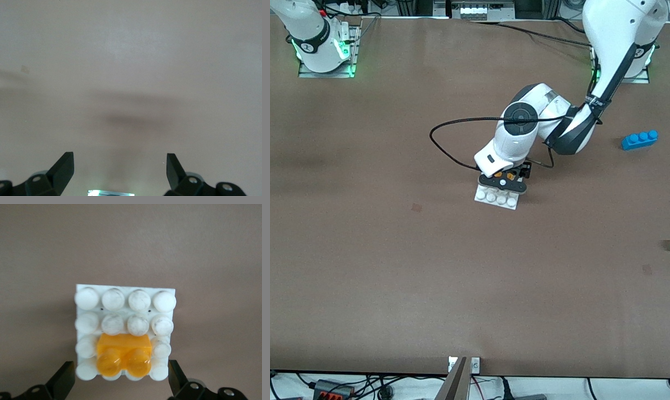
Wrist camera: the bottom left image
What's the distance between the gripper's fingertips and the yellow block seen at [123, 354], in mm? 14 mm
